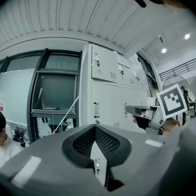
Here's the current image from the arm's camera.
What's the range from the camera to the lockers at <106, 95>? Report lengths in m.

0.446

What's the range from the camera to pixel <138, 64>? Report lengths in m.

1.873

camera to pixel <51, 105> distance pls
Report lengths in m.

0.974

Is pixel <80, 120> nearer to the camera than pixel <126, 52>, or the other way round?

pixel <80, 120>

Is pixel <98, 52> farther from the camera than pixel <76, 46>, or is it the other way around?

pixel <76, 46>

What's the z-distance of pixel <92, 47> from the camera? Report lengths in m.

0.477

